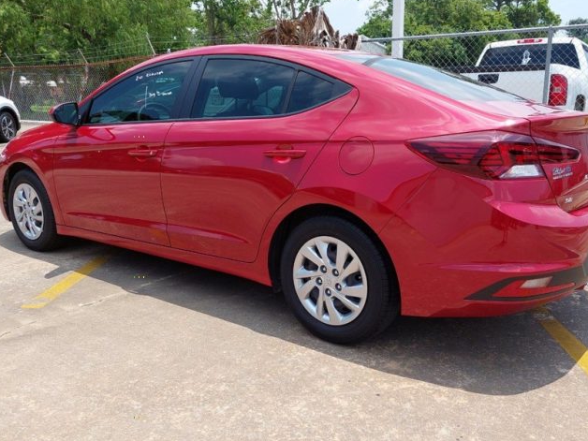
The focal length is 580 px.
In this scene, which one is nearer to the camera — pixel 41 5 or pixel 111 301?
pixel 111 301

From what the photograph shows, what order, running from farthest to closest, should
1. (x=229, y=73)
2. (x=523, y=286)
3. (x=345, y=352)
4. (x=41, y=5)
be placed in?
1. (x=41, y=5)
2. (x=229, y=73)
3. (x=345, y=352)
4. (x=523, y=286)

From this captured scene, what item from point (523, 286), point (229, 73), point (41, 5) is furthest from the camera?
point (41, 5)

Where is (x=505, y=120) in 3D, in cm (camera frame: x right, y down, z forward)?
(100, -47, 272)

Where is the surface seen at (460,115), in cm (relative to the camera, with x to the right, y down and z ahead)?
(80, -50, 279)

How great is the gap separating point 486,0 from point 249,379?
6692 centimetres

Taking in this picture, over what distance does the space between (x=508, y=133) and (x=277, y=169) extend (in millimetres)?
1252

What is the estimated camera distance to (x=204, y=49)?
3.97 metres

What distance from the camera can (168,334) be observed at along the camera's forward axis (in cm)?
342

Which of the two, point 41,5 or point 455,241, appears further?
point 41,5

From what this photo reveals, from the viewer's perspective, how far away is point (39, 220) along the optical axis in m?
5.03

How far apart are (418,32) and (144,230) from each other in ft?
164

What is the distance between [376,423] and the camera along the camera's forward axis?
2.49 metres

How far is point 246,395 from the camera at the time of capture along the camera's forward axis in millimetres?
2733

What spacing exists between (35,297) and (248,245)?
164 centimetres

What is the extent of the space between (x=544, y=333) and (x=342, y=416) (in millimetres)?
1492

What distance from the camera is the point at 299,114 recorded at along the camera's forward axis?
326cm

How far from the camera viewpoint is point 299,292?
3319mm

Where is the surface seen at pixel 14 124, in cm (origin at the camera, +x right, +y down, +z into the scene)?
(-638, -220, 1372)

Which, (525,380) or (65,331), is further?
(65,331)

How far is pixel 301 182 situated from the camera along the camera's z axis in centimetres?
317

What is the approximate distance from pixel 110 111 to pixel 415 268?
2.72m

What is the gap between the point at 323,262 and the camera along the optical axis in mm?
3149
